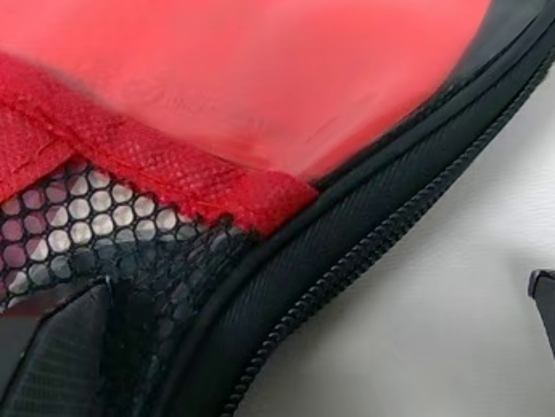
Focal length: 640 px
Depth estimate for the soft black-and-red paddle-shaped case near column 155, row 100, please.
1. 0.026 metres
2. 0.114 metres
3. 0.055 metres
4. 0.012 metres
2
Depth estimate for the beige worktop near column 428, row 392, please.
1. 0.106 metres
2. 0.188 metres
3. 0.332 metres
1
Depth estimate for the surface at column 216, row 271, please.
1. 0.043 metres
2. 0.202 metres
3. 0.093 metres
3
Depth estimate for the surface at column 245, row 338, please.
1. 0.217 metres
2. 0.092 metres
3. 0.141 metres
2
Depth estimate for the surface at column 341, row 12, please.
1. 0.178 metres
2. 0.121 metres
2
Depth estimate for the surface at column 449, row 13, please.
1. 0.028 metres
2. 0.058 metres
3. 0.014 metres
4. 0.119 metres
4
